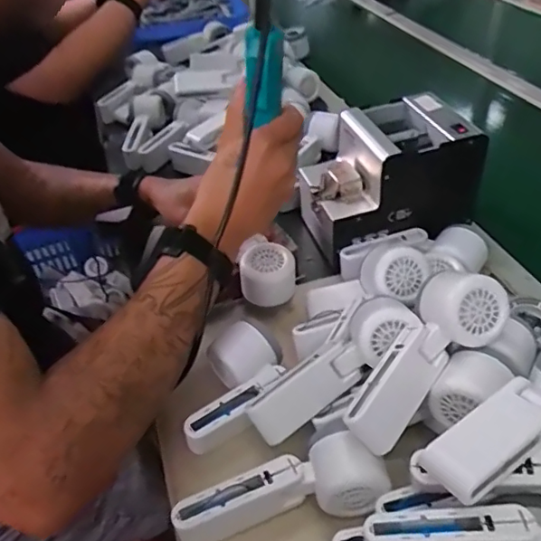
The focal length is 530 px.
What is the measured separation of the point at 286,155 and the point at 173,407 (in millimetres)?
247

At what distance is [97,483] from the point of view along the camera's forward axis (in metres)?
0.368

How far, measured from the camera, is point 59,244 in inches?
49.09

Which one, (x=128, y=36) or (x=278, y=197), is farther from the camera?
(x=128, y=36)

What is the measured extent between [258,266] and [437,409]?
221mm

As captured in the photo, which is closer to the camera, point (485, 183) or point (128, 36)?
point (128, 36)

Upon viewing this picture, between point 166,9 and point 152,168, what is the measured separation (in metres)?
0.649

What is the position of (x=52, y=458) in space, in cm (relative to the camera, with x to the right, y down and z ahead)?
(-14.3, 12.3, 34.6)

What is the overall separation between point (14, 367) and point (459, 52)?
125.4 centimetres

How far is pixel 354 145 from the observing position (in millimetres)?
612

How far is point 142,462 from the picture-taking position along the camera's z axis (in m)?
0.607

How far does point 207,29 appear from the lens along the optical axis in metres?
1.082

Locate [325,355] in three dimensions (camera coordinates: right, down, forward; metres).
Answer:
(0.047, 0.073, 0.455)

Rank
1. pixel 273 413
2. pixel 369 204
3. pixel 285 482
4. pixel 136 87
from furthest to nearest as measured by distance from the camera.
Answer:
pixel 136 87
pixel 369 204
pixel 273 413
pixel 285 482

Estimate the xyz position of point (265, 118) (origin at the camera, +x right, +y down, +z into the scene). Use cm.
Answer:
(-0.4, -12.8, 45.0)

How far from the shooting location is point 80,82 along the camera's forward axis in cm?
105.5

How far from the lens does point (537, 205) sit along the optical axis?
146.6 cm

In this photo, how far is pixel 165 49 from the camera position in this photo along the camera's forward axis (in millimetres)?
1035

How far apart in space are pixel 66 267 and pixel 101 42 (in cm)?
53.6

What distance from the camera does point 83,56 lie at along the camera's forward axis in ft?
3.202

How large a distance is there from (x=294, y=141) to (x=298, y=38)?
632mm

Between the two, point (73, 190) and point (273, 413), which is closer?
point (273, 413)

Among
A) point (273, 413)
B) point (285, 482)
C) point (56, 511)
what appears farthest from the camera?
point (273, 413)
